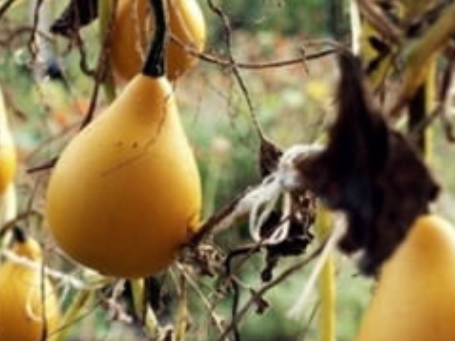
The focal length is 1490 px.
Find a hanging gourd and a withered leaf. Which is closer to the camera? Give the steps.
Hanging gourd: at (130, 178), depth ≈ 70.0 cm
Withered leaf: at (368, 172), depth ≈ 56.5 cm
Compare the depths: 56.5 < 70.0
Answer: withered leaf
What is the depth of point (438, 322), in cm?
58.6
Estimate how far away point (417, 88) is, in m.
0.594
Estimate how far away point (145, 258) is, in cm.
70.8
